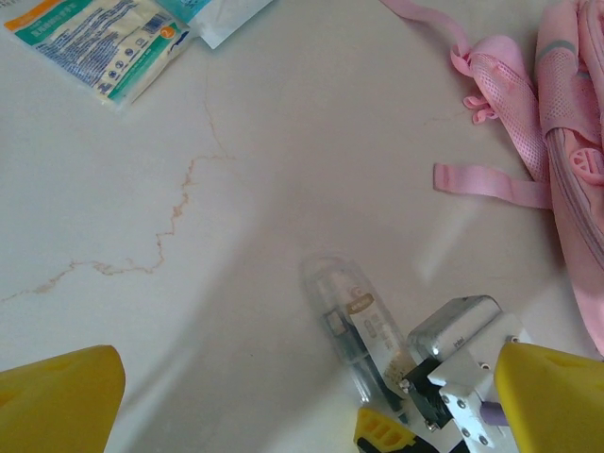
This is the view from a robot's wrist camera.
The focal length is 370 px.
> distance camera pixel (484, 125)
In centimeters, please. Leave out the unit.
35.6
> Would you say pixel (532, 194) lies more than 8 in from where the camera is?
Yes
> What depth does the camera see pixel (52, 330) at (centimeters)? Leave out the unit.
21.7
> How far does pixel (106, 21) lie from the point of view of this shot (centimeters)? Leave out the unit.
26.8
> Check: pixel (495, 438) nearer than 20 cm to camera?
Yes
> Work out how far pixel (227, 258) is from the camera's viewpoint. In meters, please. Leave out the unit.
0.257
